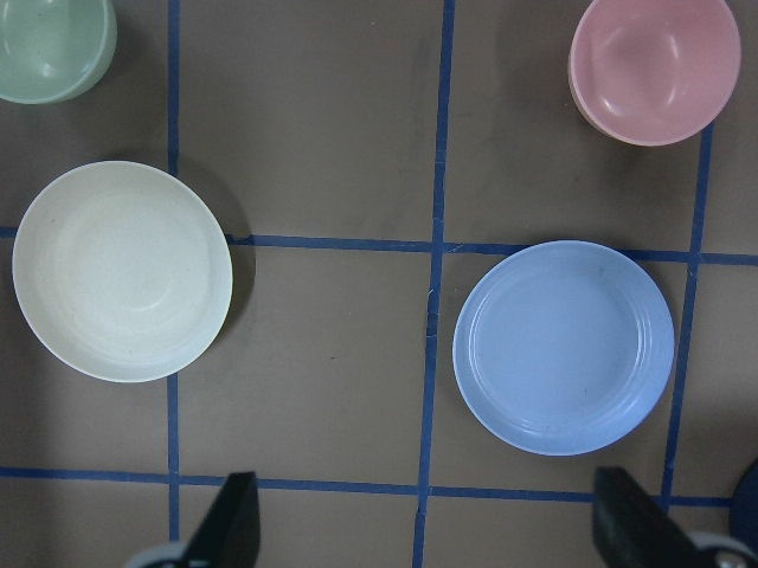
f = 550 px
(1) What's the horizontal offset of the blue plate at [564, 340] from the tool tip in this view (m)?
Solution: Right: 0.160 m
(2) Tell me the along-axis distance from the gripper's tips to the blue plate at [564, 340]. In m, please.
Solution: 0.360 m
